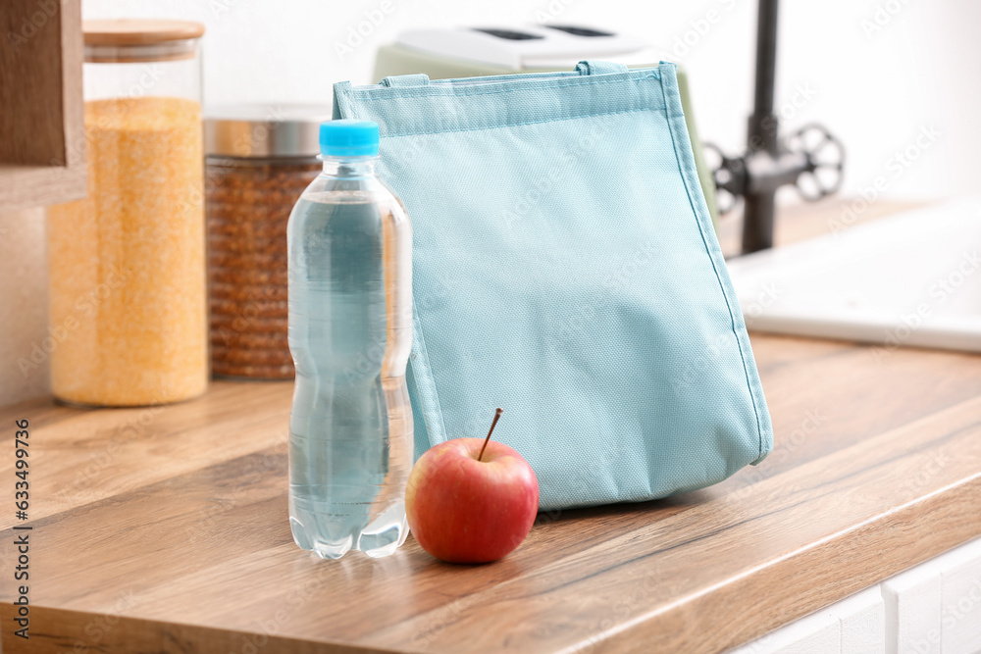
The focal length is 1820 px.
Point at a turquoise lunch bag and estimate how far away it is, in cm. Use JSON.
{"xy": [569, 277], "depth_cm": 103.4}
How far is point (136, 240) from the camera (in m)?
1.242
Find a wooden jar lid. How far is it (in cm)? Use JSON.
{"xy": [139, 31], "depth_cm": 122.1}
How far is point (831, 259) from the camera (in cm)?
170.9
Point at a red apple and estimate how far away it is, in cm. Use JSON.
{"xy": [470, 499], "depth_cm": 95.6}
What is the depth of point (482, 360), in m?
1.015
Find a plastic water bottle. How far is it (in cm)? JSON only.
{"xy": [349, 353], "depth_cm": 98.2}
